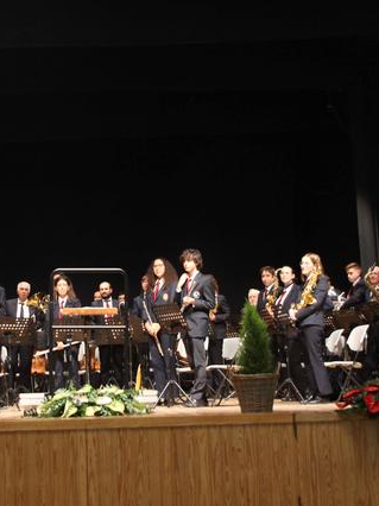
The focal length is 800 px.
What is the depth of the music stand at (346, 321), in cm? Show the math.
Opposite edges: (331, 319), (364, 320)
True size: about 36.1 cm
Apparent size = sqrt((364 - 331)^2 + (320 - 319)^2) = 33 px
Distance from the camera = focal length * true size / apparent size = 800 * 36.1 / 33 = 875.2 cm
